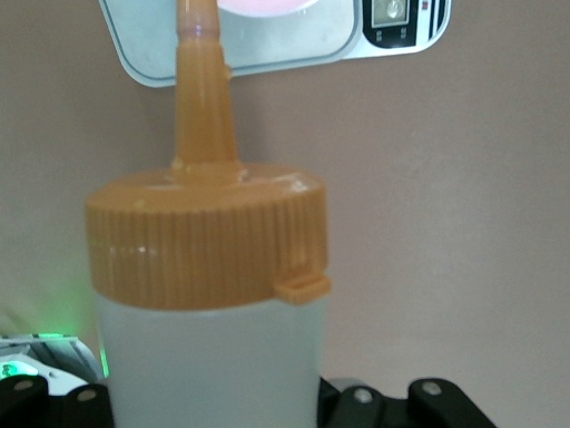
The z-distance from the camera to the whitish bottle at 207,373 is 10.6 cm.
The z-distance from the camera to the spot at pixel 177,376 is 10.4 cm.
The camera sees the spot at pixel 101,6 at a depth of 23.2 cm.
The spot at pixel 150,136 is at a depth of 32.7 cm.
